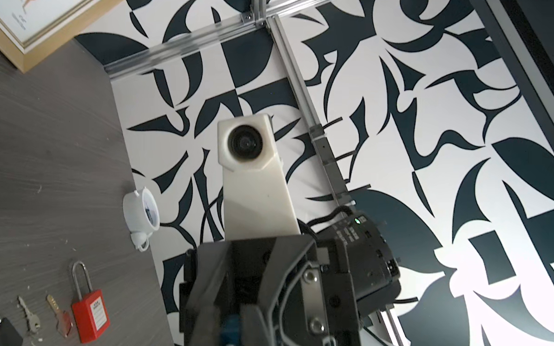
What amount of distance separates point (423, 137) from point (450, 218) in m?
0.179

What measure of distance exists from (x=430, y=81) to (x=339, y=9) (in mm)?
279

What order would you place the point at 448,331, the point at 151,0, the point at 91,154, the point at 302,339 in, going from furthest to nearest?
the point at 448,331 → the point at 151,0 → the point at 91,154 → the point at 302,339

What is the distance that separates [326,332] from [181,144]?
666mm

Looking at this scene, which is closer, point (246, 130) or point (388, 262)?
point (246, 130)

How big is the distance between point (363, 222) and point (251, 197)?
118 millimetres

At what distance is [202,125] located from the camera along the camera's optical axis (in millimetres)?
770

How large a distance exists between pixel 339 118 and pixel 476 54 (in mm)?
360

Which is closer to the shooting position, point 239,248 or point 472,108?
point 239,248

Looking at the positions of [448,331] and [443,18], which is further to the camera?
[443,18]

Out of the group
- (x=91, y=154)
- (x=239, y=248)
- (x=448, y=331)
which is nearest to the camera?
(x=239, y=248)

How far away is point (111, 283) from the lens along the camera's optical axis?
1.502ft

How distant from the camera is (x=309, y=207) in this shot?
2.505 ft

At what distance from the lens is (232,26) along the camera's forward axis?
2.563ft

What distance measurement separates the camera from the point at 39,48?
0.355 m

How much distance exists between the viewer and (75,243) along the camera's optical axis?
38.9 cm

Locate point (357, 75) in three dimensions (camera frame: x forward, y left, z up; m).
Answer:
(0.806, -0.192, 0.231)

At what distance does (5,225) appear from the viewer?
28.1cm

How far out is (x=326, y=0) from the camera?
823 mm

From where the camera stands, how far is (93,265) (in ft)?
1.376

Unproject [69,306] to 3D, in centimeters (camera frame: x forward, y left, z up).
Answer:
(34.8, 24.9, -14.9)

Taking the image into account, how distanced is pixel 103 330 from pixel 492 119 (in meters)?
0.883

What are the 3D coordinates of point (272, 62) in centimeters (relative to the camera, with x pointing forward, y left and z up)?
(80.0, 1.5, 27.1)
